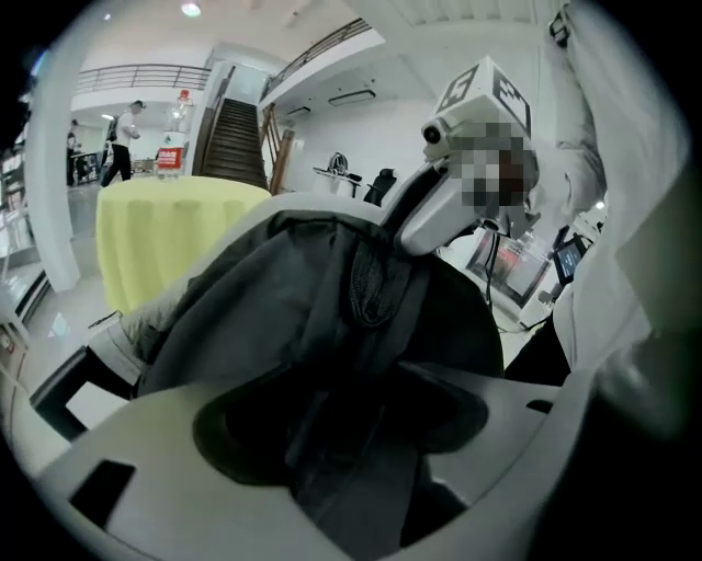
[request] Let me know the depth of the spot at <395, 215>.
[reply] Around 14.6 cm.
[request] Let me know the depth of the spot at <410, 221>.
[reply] Around 11.1 cm.
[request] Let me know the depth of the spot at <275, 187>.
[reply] Around 261.1 cm.
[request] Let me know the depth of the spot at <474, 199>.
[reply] Around 9.2 cm.
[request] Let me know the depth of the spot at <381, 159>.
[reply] Around 244.5 cm.
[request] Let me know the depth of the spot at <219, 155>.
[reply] Around 231.0 cm.
